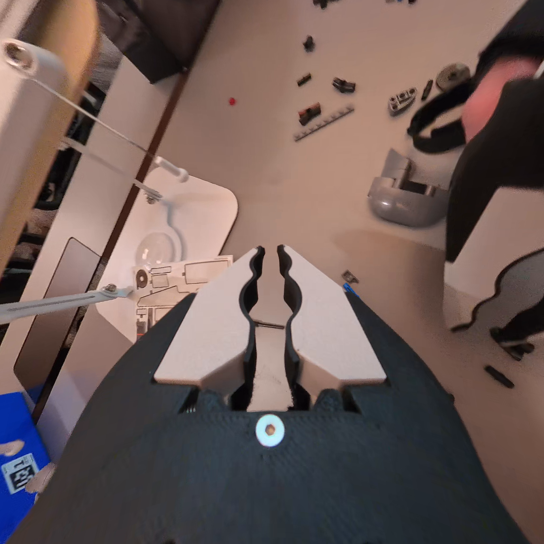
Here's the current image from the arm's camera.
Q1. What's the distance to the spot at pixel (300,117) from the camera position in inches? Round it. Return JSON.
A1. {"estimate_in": 10}

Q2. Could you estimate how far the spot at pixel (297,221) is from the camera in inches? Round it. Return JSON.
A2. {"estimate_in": 9}

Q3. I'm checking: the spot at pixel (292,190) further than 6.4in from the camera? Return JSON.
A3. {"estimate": true}

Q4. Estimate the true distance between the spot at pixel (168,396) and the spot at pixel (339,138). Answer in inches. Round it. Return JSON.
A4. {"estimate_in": 10}

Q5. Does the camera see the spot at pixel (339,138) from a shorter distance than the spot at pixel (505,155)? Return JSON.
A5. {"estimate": false}

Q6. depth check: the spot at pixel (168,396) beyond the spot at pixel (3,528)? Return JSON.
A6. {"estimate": false}

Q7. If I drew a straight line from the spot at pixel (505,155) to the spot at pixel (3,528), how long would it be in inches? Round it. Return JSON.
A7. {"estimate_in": 21}

